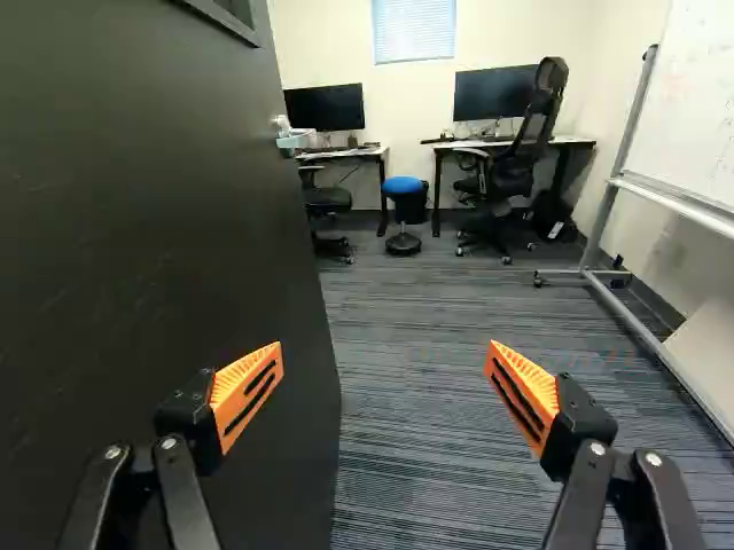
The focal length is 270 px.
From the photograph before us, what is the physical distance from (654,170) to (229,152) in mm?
1665

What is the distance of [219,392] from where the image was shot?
12.8 cm

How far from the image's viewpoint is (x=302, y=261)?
713 millimetres

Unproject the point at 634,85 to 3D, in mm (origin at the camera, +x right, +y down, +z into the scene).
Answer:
(1637, -1279, 1662)

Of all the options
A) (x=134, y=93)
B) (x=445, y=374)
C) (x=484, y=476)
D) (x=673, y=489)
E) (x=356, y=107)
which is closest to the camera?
(x=673, y=489)

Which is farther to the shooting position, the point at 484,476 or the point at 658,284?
the point at 658,284

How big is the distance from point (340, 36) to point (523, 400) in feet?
10.563

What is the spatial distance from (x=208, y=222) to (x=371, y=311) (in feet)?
4.485

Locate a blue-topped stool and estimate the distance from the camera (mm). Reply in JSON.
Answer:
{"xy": [403, 186], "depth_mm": 1995}

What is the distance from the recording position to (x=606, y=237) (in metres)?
1.928

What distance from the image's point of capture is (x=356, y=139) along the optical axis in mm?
2705

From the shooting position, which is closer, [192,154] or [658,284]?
[192,154]

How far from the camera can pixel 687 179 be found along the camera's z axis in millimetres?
1002

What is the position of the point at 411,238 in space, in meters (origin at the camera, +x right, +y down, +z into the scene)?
(0.299, -0.423, 2.401)

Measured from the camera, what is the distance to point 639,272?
5.291 ft

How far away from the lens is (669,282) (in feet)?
4.577

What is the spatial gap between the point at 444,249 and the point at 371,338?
125.2cm

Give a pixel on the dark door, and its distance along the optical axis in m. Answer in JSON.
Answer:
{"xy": [172, 252], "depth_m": 0.279}

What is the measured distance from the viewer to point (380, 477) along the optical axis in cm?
89.8
